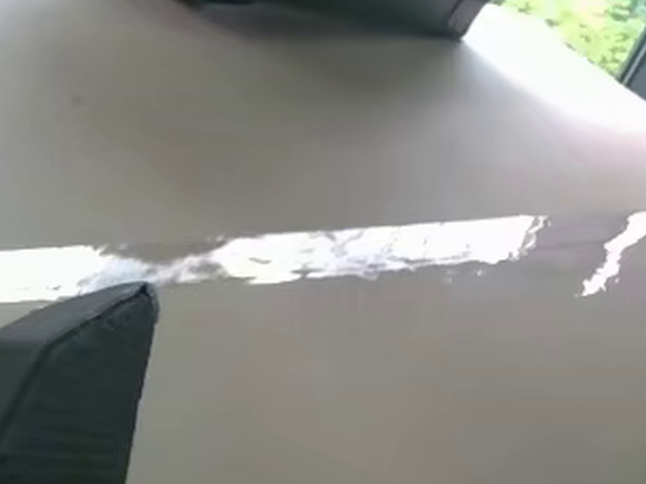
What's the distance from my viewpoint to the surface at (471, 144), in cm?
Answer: Its depth is about 47.7 cm.
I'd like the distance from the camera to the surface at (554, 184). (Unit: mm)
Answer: About 470 mm from the camera.
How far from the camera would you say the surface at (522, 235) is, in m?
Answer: Its depth is about 0.387 m.
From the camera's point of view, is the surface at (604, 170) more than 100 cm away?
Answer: no
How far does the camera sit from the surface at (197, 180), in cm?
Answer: Close to 31.4 cm.
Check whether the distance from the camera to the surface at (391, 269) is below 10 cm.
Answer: no
